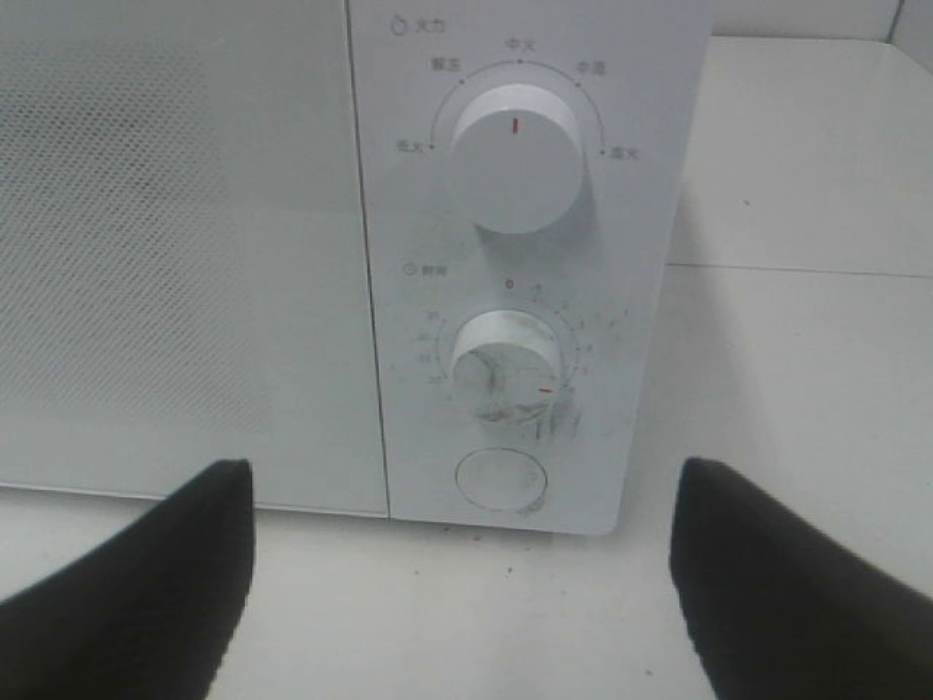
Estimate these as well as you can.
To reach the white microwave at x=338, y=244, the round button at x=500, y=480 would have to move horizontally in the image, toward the left.
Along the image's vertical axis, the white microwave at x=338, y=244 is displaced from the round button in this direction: up.
